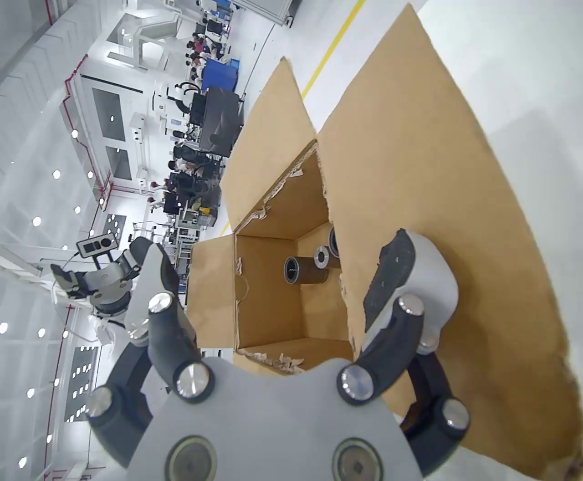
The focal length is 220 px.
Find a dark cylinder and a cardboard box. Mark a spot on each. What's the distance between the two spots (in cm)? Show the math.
Dark cylinder: at (298, 269), depth ~ 38.5 cm
Cardboard box: at (401, 152), depth ~ 12.5 cm
Offset in the image plane ~ 12.2 cm
Depth offset = 38.5 - 12.5 = 26.0 cm
Distance = sqrt(offset in the image plane**2 + depth offset**2) = sqrt(12.2**2 + 26.0**2) = 28.7 cm
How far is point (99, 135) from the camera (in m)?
5.61
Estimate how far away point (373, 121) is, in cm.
14.5
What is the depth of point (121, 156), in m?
5.91
